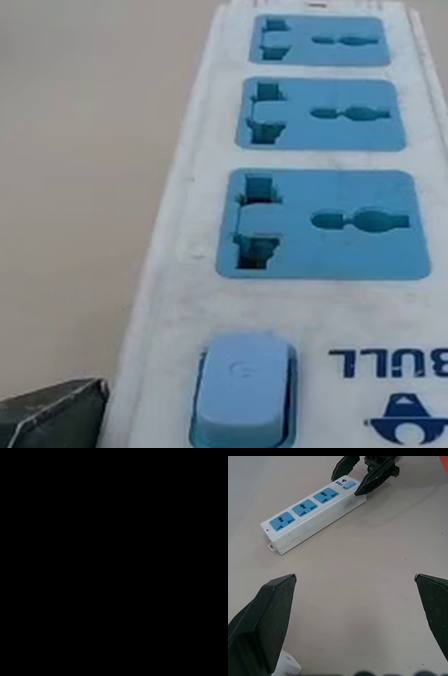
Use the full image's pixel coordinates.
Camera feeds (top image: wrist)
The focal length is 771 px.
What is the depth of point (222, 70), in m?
0.167
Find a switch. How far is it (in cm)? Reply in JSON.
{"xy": [244, 392], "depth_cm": 9.1}
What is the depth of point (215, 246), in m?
0.120
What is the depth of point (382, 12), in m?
0.193
